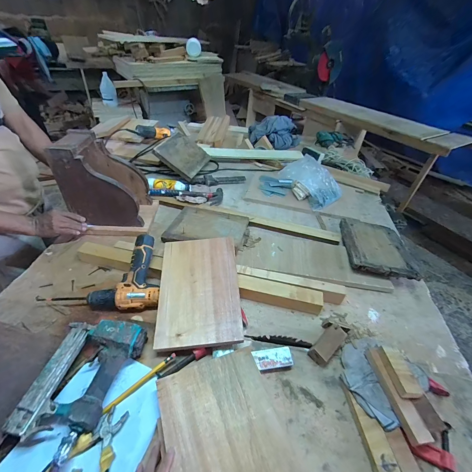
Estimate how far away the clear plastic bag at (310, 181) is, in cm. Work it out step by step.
Edges: (292, 162), (329, 205)
True span ≈ 25.6 cm
Span in pixels = √((329 - 292)² + (205 - 162)²) = 57 px
Focal length ≈ 250 px
Distance = focal length · true span / span in pixels = 250 · 25.6 / 57 = 112.3 cm
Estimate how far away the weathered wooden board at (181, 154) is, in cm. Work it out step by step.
Edges: (165, 139), (199, 172)
True span ≈ 22.6 cm
Span in pixels = √((199 - 165)² + (172 - 139)²) = 47 px
Distance = focal length · true span / span in pixels = 250 · 22.6 / 47 = 120.2 cm
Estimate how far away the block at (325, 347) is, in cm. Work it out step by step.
Edges: (341, 327), (315, 361)
True span ≈ 10.3 cm
Span in pixels = √((341 - 315)² + (361 - 327)²) = 43 px
Distance = focal length · true span / span in pixels = 250 · 10.3 / 43 = 59.9 cm
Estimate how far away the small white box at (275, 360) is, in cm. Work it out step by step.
Edges: (254, 362), (292, 356)
True span ≈ 8.6 cm
Span in pixels = √((292 - 254)² + (362 - 356)²) = 38 px
Distance = focal length · true span / span in pixels = 250 · 8.6 / 38 = 56.6 cm
